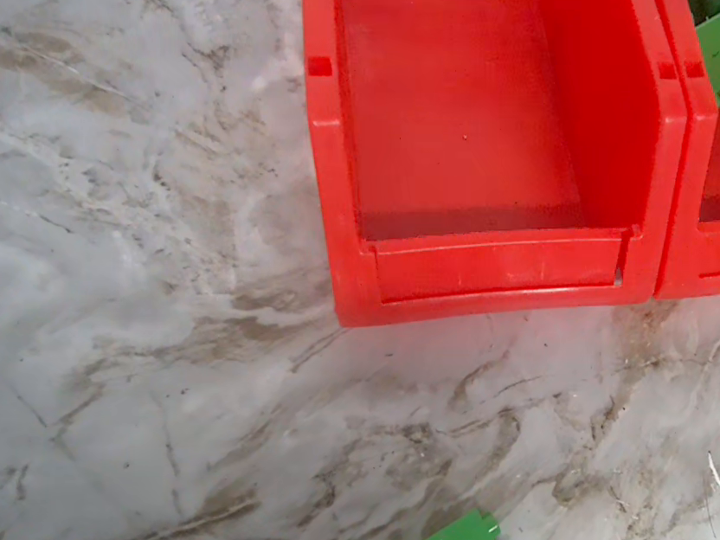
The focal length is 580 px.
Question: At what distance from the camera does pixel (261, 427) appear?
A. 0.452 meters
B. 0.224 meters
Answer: B. 0.224 meters

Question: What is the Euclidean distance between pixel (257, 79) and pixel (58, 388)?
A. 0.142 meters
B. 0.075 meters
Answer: A. 0.142 meters

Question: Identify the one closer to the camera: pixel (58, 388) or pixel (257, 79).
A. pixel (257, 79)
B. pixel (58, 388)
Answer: B. pixel (58, 388)

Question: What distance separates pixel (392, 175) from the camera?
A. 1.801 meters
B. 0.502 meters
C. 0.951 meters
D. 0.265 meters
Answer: D. 0.265 meters

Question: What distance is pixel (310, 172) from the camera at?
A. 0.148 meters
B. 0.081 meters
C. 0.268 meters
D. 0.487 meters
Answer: C. 0.268 meters

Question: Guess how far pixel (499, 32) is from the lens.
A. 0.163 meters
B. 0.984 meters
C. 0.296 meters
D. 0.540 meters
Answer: C. 0.296 meters

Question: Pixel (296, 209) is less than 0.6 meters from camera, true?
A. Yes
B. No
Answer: A. Yes

